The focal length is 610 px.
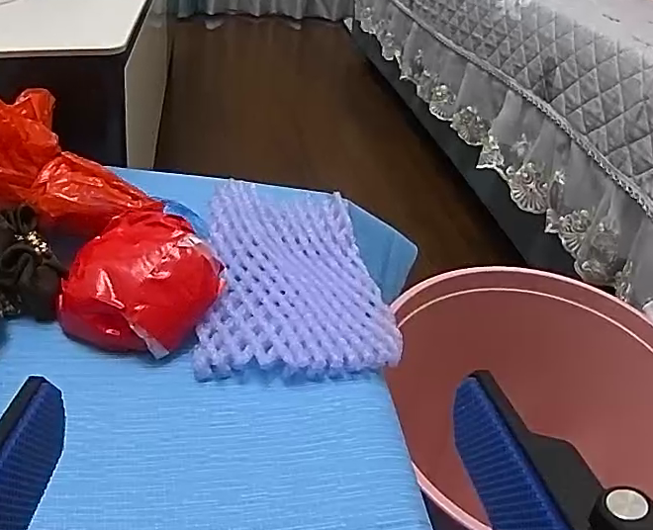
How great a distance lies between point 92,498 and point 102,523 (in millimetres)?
12

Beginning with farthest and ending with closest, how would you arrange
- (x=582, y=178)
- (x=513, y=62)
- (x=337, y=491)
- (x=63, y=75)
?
1. (x=513, y=62)
2. (x=582, y=178)
3. (x=63, y=75)
4. (x=337, y=491)

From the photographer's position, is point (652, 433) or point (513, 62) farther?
point (513, 62)

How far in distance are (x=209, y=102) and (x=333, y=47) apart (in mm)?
664

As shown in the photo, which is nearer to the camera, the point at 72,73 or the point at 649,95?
the point at 72,73

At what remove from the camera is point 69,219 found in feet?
1.022

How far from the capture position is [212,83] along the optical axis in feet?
4.941

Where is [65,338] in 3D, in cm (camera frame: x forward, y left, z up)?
(28.5, 13.0, -3.8)

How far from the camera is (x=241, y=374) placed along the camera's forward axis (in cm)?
28.7

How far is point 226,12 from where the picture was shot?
2093 millimetres

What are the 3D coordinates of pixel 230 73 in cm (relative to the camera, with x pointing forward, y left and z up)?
(158.4, 25.7, 52.1)

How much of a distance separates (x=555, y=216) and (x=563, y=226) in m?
0.028

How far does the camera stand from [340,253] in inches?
14.00

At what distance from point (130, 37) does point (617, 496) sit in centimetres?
41.8

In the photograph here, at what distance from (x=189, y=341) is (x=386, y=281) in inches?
9.70

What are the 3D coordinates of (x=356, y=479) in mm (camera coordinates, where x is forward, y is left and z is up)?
(245, -14, -90)

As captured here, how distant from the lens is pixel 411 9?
1241 mm

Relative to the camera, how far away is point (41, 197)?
314 millimetres

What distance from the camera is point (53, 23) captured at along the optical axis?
1.355ft

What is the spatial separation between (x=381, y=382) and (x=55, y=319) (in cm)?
17.0

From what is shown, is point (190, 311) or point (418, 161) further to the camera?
point (418, 161)

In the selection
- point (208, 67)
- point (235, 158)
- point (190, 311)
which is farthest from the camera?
point (208, 67)

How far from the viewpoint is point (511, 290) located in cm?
44.7
